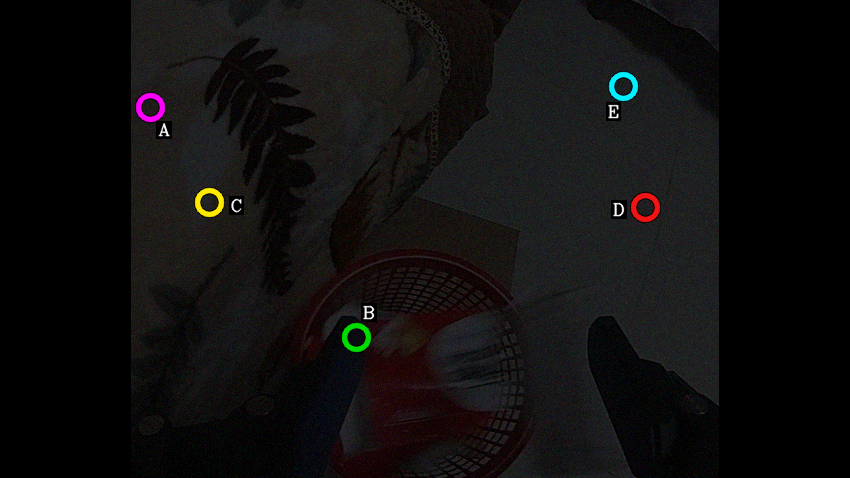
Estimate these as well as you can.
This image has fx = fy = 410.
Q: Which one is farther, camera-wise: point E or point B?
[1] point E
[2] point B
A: 1
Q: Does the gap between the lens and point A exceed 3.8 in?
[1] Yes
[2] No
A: 1
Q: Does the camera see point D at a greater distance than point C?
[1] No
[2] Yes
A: 2
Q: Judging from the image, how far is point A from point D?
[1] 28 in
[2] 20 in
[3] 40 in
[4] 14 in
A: 3
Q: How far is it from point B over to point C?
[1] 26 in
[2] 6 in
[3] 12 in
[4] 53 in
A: 2
